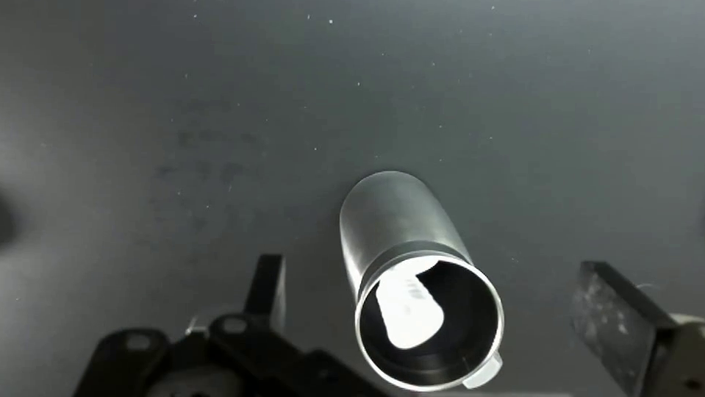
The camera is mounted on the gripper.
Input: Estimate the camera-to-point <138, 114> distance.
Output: Approx. 504 mm.
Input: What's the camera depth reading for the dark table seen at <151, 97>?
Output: Approx. 501 mm.
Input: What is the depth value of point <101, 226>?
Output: Approx. 527 mm.
